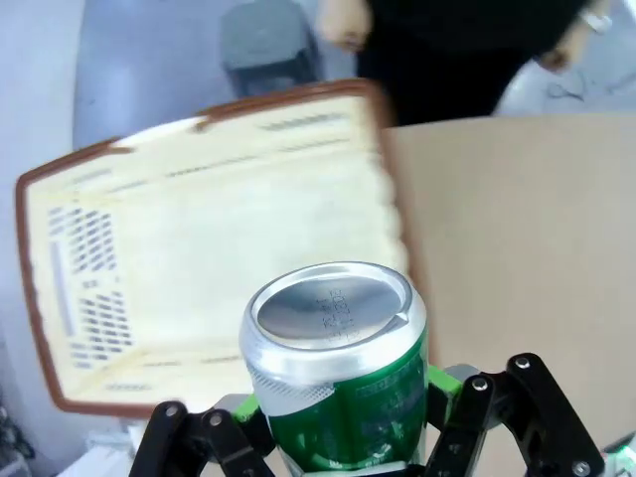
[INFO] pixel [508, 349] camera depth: 438 mm
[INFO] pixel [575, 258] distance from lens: 457 mm
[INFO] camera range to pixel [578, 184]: 465 mm
